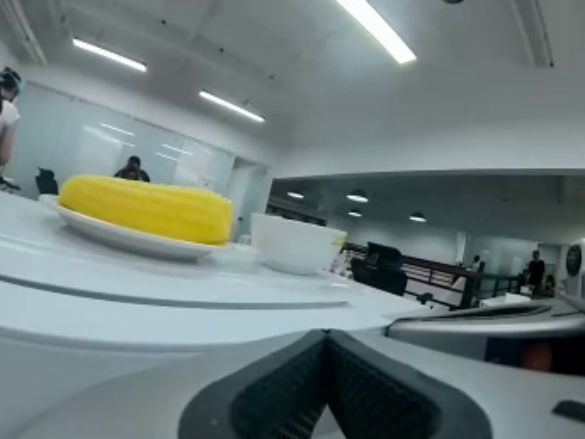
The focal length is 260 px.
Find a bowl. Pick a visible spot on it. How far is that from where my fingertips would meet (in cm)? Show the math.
Where the fingertips would meet: pixel (343, 325), depth ≈ 11.0 cm
Bowl: pixel (286, 245), depth ≈ 20.7 cm
Forward = object depth - fingertip depth = 20.7 - 11.0 = 9.7 cm
Right of the fingertips ≈ -4.0 cm
Down from the fingertips ≈ -2.2 cm
Total distance = √(forward² + right² + down²) = √(9.7² + (-4.0)² + (-2.2)²) = 10.7 cm
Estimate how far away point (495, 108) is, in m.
2.68
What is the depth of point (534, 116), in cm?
232.5
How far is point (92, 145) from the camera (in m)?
3.58
